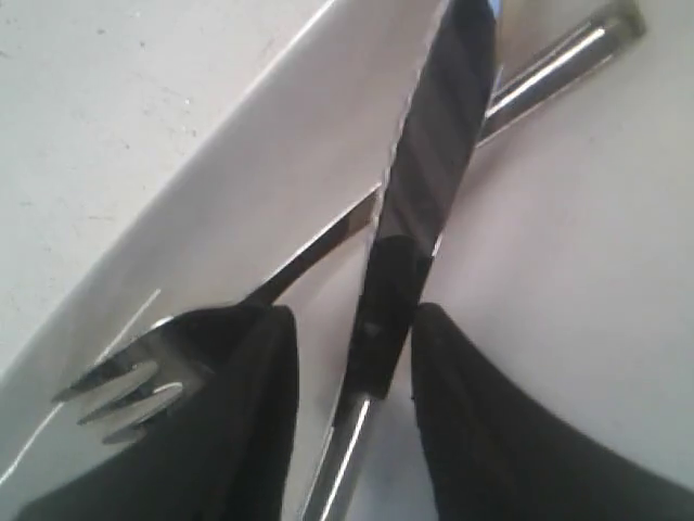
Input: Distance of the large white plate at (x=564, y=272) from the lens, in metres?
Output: 0.127m
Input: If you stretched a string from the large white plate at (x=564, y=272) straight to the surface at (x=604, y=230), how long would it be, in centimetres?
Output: 1.3cm
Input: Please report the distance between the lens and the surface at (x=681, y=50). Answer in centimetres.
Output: 12.2cm
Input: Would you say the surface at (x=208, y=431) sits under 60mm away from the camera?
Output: No
